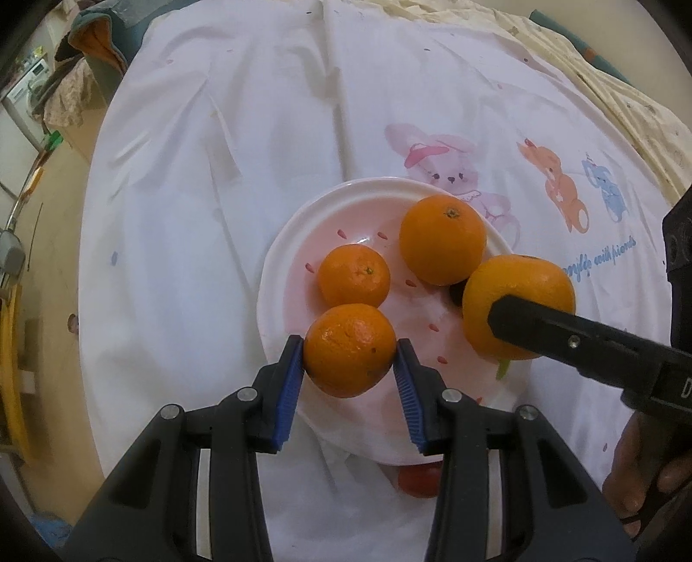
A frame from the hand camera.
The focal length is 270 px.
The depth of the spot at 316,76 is 23.8 cm.
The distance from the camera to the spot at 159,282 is 14.0 cm.
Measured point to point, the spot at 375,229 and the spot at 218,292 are 12.1 cm apart.
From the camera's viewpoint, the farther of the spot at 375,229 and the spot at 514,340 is the spot at 375,229.
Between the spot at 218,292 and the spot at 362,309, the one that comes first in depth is the spot at 362,309.
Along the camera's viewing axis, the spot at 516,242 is 20.6 cm out.
